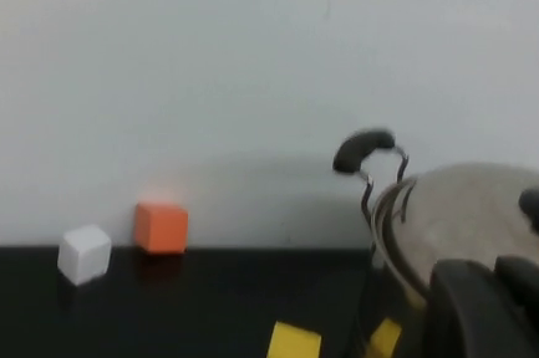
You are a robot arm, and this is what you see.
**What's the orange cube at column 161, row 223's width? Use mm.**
roughly 48 millimetres

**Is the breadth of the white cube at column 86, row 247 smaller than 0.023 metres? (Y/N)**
N.

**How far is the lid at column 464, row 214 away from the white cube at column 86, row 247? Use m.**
Straight line: 0.30 metres.

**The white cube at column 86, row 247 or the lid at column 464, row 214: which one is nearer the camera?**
The lid.

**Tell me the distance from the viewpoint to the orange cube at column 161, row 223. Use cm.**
It's about 68 centimetres away.

